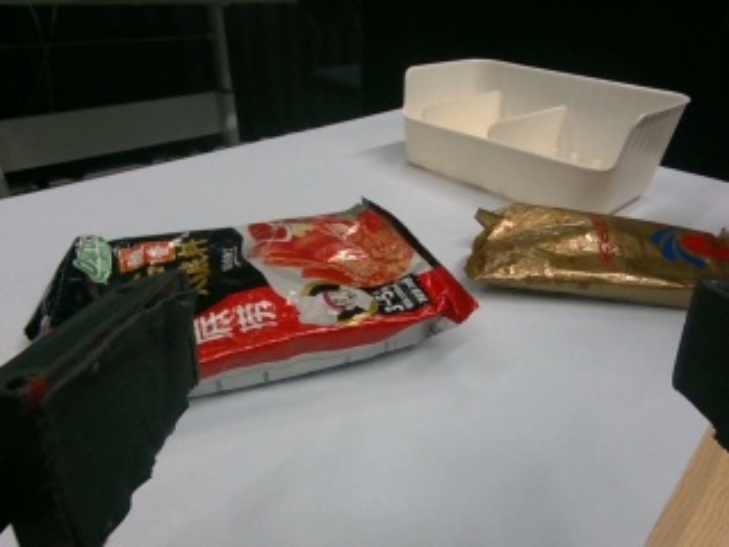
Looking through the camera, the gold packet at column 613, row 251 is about 31.1 centimeters away.
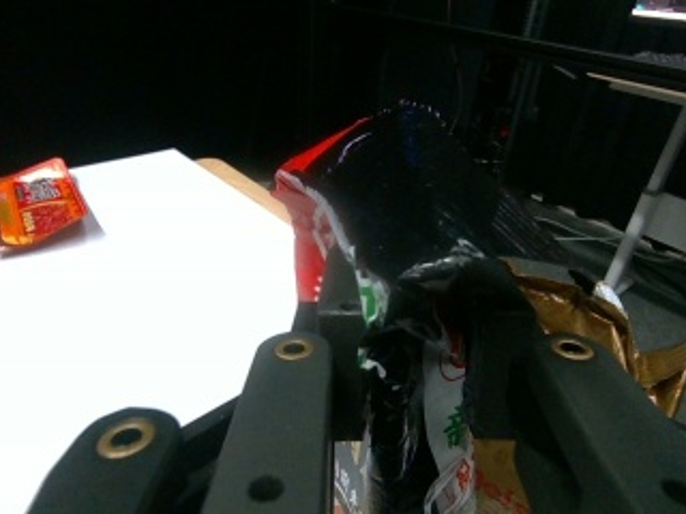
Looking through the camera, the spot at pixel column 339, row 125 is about 164.3 centimeters away.
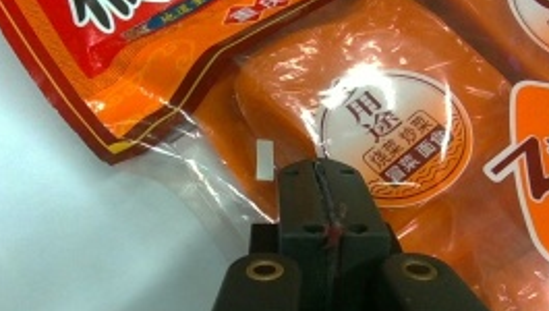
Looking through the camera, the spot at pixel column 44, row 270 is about 10.9 centimeters away.
